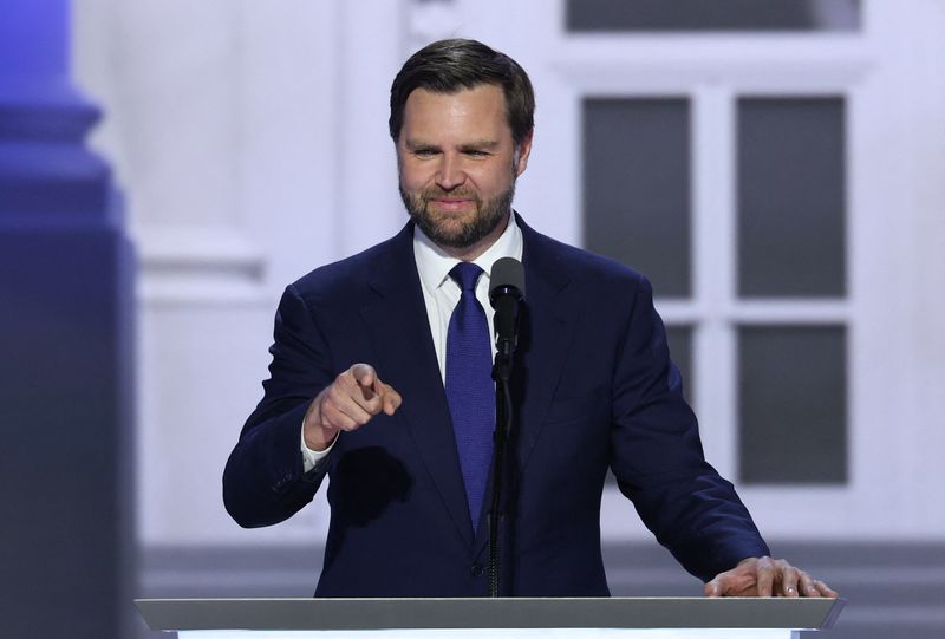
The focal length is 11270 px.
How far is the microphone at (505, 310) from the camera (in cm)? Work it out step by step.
Edge pixels: (506, 257), (506, 375)
Physical size parallel to the image plane ≈ 13.8 cm
Size in pixels = 375 − 257 = 118 px
Depth = focal length × physical size ÷ size in pixels = 11270 × 13.8 ÷ 118 = 1318.0 cm
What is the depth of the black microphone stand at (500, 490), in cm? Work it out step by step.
Edge pixels: (503, 353), (495, 597)
Physical size parallel to the image plane ≈ 28.4 cm
Size in pixels = √((503 − 495)² + (597 − 353)²) = 244 px
Depth = focal length × physical size ÷ size in pixels = 11270 × 28.4 ÷ 244 = 1311.8 cm
